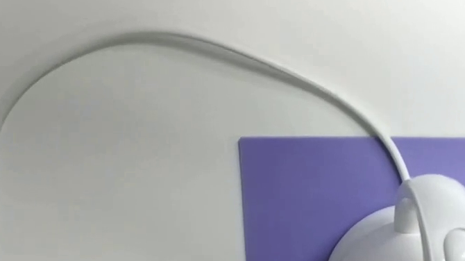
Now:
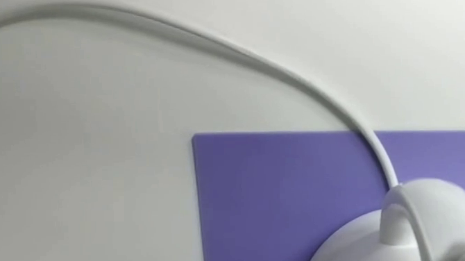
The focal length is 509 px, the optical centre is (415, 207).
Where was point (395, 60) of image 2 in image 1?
[409, 76]
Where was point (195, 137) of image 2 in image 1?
[240, 140]
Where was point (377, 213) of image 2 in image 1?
[391, 208]
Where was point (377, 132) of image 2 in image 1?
[393, 138]
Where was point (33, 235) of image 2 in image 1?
[108, 220]
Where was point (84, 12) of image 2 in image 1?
[156, 38]
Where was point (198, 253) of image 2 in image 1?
[240, 240]
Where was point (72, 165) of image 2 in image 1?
[141, 162]
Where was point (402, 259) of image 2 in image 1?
[410, 245]
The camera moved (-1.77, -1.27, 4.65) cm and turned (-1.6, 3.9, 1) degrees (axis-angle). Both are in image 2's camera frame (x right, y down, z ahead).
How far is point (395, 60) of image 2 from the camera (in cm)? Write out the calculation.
In image 1: (409, 76)
Lens distortion: small
Without the rotation = (409, 76) rotated by (1.6, -3.9, -1) degrees = (372, 61)
Disparity in x = 372 − 395 = -23 px
Pixels from centre = 372 − 415 = -43 px
Depth = (focal length × move right − pixels from centre × move ahead) ÷ disparity = (509 × (-1.77) − (-43) × 4.65) ÷ (-23) = (-900.93 − (-199.95)) ÷ (-23) = -700.98 ÷ (-23) = 30.5 cm
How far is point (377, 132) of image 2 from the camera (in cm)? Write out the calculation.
In image 1: (393, 138)
Lens distortion: small
Without the rotation = (393, 138) rotated by (1.6, -3.9, -1) degrees = (357, 124)
Disparity in x = 357 − 377 = -20 px
Pixels from centre = 357 − 415 = -58 px
Depth = (focal length × move right − pixels from centre × move ahead) ÷ disparity = (509 × (-1.77) − (-58) × 4.65) ÷ (-20) = (-900.93 − (-269.7)) ÷ (-20) = -631.23 ÷ (-20) = 31.6 cm
